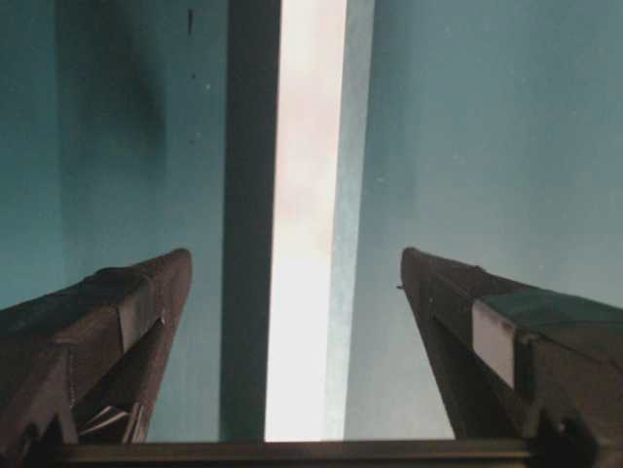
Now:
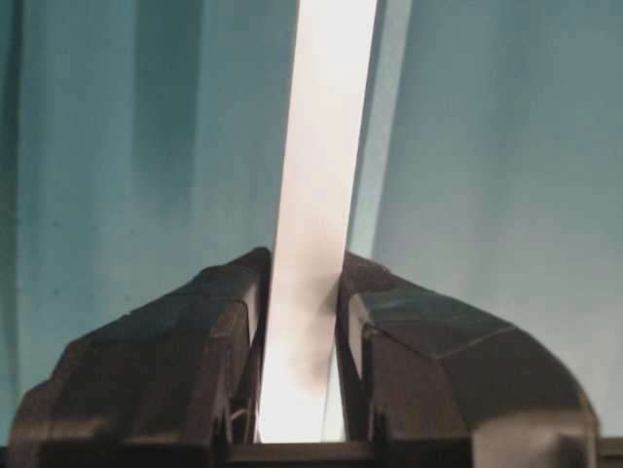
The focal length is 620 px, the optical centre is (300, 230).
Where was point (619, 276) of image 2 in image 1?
out of view
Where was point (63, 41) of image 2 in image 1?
out of view
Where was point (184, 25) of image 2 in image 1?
out of view
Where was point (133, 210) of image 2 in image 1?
out of view
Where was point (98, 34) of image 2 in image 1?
out of view
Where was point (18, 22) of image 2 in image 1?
out of view
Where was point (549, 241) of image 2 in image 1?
out of view
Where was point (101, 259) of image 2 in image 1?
out of view
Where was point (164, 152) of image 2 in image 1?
out of view
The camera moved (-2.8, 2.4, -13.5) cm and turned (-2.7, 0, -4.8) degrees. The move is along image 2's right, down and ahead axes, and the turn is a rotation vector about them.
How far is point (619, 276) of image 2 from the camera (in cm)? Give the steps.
Same point in image 1: out of view, so can't triangulate
Depth by eye: about 31.2 cm
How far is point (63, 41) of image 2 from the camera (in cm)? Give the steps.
Same point in image 1: out of view, so can't triangulate
Depth by eye: about 30.6 cm
